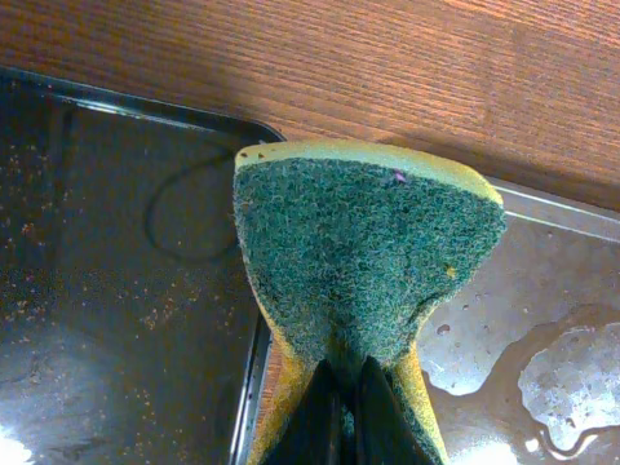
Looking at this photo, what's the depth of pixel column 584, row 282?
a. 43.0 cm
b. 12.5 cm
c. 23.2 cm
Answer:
c. 23.2 cm
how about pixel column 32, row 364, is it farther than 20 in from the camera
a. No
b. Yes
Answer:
a. No
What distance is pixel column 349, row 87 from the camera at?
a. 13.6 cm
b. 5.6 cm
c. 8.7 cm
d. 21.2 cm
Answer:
d. 21.2 cm
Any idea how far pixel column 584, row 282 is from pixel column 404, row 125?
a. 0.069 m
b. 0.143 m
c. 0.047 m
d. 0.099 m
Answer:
b. 0.143 m
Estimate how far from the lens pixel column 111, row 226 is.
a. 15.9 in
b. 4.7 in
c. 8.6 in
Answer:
c. 8.6 in
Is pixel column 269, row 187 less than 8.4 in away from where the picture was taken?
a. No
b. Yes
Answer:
b. Yes
